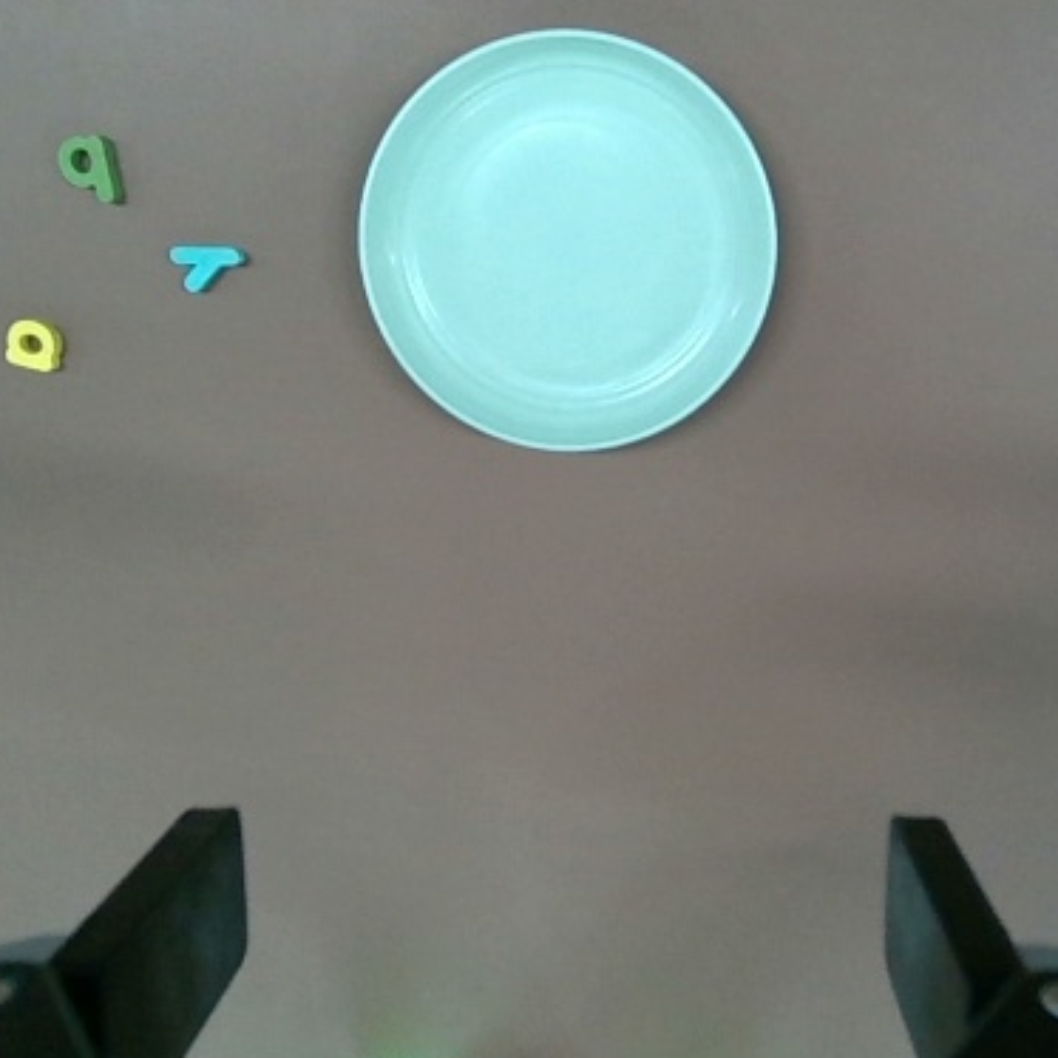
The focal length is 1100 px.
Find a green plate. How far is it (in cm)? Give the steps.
Position in the image: (565, 236)
Opposite edges: (567, 29), (567, 452)
Apparent size = 452 − 29 = 423 px
Physical size ≈ 20.1 cm
Depth = focal length × physical size / apparent size = 1100 × 20.1 / 423 = 52.3 cm
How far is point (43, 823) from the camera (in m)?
0.639
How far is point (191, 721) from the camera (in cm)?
61.9
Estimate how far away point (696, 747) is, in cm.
61.2
